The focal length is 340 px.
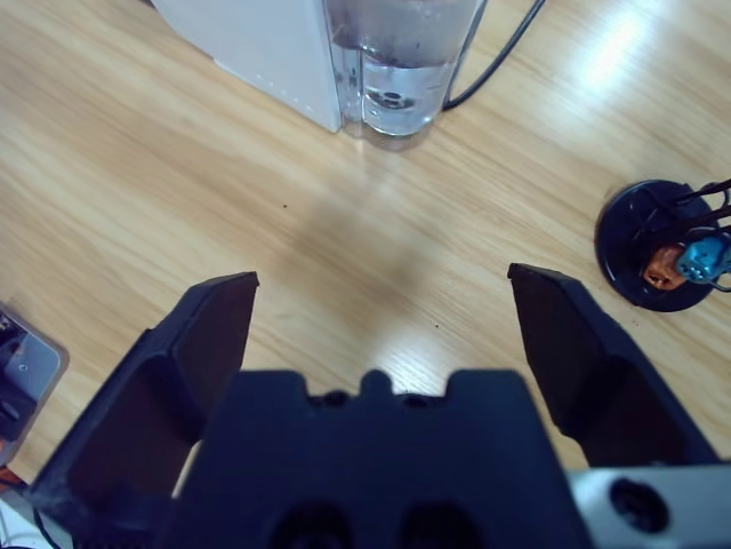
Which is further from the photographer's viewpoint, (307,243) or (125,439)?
(307,243)

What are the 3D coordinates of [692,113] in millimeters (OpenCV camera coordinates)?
(285, -159, 293)

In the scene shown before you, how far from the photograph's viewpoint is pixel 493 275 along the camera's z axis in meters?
0.280

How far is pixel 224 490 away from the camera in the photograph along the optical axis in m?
0.043

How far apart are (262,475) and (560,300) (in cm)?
8.1

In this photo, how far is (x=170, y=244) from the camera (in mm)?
278

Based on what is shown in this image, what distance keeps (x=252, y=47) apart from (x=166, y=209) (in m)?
0.143

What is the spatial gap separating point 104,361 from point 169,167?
0.167 m

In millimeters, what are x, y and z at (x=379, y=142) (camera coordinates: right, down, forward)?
(4, -122, 277)

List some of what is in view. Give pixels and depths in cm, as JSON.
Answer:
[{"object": "pod stand", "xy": [661, 240], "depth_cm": 25.4}]

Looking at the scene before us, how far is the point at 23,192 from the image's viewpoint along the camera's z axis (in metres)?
0.280

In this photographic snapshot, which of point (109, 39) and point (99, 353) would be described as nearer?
point (99, 353)

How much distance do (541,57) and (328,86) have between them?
20.3 centimetres

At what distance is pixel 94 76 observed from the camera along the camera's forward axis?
0.949 feet

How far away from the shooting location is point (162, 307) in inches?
10.79

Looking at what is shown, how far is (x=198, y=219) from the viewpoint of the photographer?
0.281m

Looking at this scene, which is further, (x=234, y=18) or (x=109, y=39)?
(x=109, y=39)

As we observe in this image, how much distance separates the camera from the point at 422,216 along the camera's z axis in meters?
0.283
